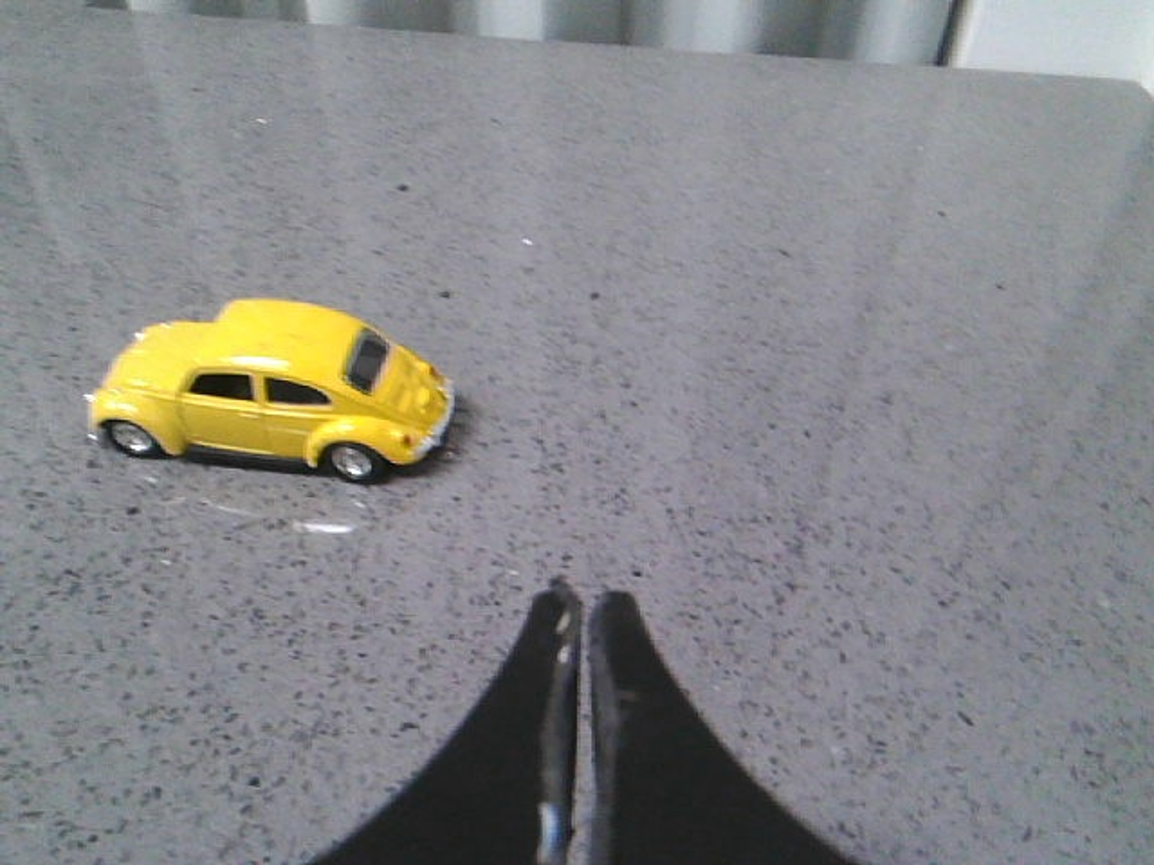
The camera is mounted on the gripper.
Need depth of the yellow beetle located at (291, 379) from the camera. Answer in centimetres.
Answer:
25.4 centimetres.
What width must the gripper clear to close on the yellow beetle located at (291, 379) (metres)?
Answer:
0.048 metres.
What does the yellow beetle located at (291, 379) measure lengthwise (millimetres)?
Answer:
104 millimetres.
